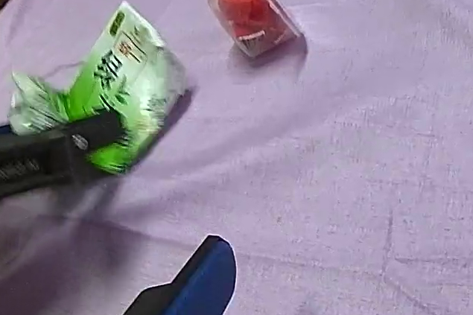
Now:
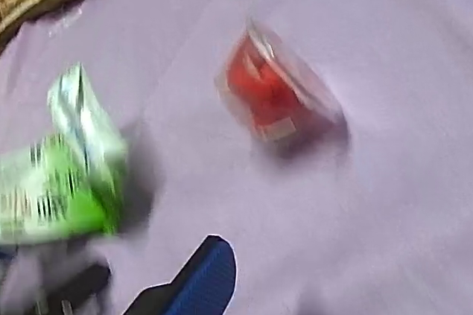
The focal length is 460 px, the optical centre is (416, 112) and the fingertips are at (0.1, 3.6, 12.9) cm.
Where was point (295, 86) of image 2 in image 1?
[272, 2]
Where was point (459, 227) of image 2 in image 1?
[383, 107]
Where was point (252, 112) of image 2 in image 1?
[233, 23]
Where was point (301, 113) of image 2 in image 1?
[273, 28]
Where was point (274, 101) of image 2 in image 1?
[253, 16]
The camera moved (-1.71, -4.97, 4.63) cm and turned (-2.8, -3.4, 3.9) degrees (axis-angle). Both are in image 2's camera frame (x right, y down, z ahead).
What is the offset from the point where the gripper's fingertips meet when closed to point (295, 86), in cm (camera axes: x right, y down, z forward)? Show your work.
In image 1: (272, 2)
Lens distortion: noticeable, but triangulation still works here
With the camera's turn undone = (272, 2) rotated by (2.8, 3.4, -3.9) degrees = (292, -11)
Parallax in y = -11 - 86 = -97 px
Pixels from centre = -11 - 112 = -123 px
Depth = (focal length * move down - pixels from centre * move ahead) / parallax = (460 * (-4.97) - (-123) * 4.63) / (-97) = (-2286.2 - (-569.49)) / (-97) = -1716.71 / (-97) = 17.7 cm
Right of the camera ≈ -4.8 cm
Down from the camera ≈ -1.1 cm
From the fingertips = (right, down, depth) - fingertips = (-4.8, -1.1, 17.7) - (0.1, 3.6, 12.9) = (-4.9, -4.7, 4.8) cm
Between the fingers? no
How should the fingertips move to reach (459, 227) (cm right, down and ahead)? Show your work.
In image 1: (383, 107)
Lens distortion: small
With the camera's turn undone = (383, 107) rotated by (2.8, 3.4, -3.9) degrees = (409, 86)
Parallax in y = 86 - 227 = -141 px
Pixels from centre = 86 - 112 = -26 px
Depth = (focal length * move down - pixels from centre * move ahead) / parallax = (460 * (-4.97) - (-26) * 4.63) / (-141) = (-2286.2 - (-120.38)) / (-141) = -2165.82 / (-141) = 15.4 cm
Right of the camera = (x - centre x) * depth / focal length = (459 - 416) * 15.4 / 460 = 1.4 cm
Down from the camera = (y - centre y) * depth / focal length = (227 - 112) * 15.4 / 460 = 3.9 cm
From the fingertips = (right, down, depth) - fingertips = (1.4, 3.9, 15.4) - (0.1, 3.6, 12.9) = (1.3, 0.3, 2.5) cm
Between the fingers? no
